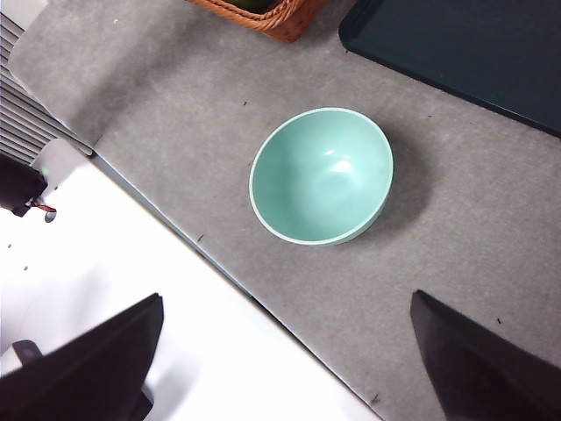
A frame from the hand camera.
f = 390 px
What depth would a depth sensor at the camera report for pixel x=238, y=409 (millimeters)? Tell me briefly.
Somewhere near 335 mm.
Pixel x=442, y=79 is how far from the camera (millimeters)? Tell me briefly.
About 356 mm.
farther from camera: pixel x=157, y=137 or pixel x=467, y=305? Tell me briefly.
Pixel x=157, y=137 sits farther back.
For my depth test, please say which of pixel x=344, y=367 and pixel x=24, y=322 is the farther object. Tell me briefly.
Pixel x=24, y=322 is more distant.
I want to know how far pixel x=264, y=335 is from the camera. Report lengths in millimeters. Tell me briefly.
Estimated at 347 mm.
